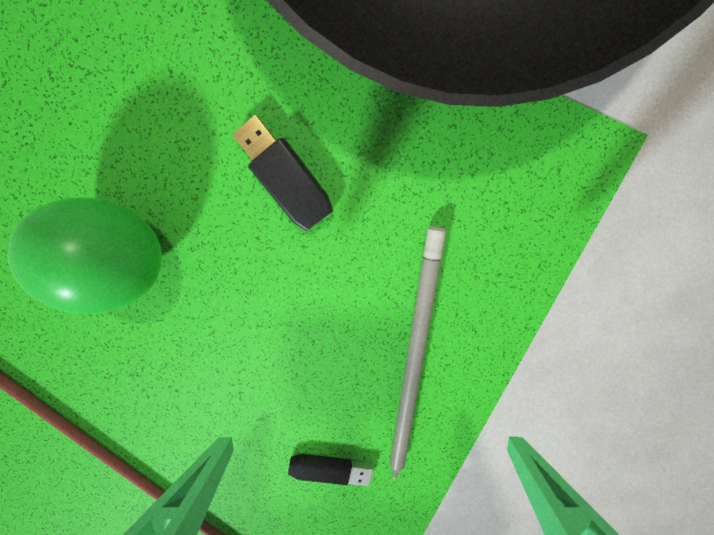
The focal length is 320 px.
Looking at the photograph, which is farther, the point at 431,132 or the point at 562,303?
the point at 562,303

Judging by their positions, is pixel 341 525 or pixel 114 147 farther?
pixel 341 525

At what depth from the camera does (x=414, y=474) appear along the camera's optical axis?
18.1cm

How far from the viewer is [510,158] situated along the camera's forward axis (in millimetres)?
135

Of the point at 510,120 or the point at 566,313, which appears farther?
the point at 566,313

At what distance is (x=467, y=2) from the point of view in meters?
0.117

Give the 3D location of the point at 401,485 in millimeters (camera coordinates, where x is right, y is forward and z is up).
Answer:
(26, 183, -127)

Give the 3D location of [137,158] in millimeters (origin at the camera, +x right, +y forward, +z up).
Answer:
(-88, 135, 43)

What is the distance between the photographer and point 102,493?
182 mm

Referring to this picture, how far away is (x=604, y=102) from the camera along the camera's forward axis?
0.426 ft

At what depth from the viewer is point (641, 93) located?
0.423 ft

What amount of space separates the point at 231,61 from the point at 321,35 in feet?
0.182

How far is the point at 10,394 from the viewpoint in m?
0.158

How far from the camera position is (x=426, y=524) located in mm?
191

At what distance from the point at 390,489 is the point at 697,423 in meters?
0.177

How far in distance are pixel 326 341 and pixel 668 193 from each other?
16.8cm

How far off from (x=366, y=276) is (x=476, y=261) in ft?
0.169
